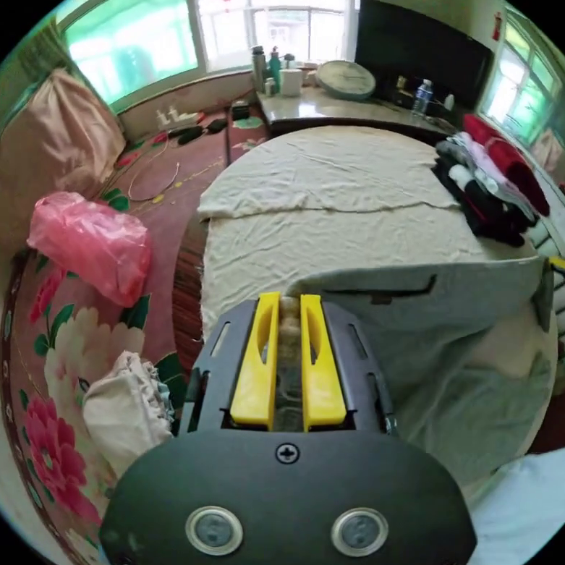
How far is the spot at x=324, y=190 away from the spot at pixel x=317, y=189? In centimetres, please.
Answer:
1.9cm
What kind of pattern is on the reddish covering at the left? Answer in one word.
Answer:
Floral
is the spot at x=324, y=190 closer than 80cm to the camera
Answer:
Yes
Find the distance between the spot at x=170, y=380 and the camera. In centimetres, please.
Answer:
38.0cm
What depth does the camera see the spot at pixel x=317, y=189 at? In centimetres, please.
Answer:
48.8cm
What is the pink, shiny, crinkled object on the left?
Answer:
A plastic bag
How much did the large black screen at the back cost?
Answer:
Can't tell from the photo
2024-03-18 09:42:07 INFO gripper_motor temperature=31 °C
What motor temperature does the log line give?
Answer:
The log line gives a motor temperature of 31 °C.
